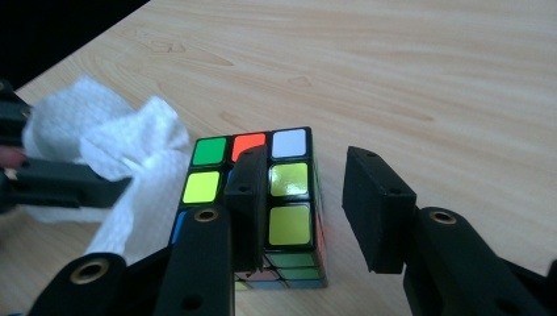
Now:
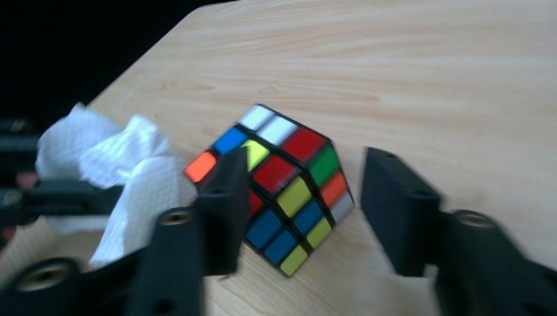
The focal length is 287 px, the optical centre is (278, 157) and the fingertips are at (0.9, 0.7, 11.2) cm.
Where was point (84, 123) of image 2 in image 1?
[91, 95]
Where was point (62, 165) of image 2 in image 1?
[55, 142]
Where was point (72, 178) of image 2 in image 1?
[67, 160]
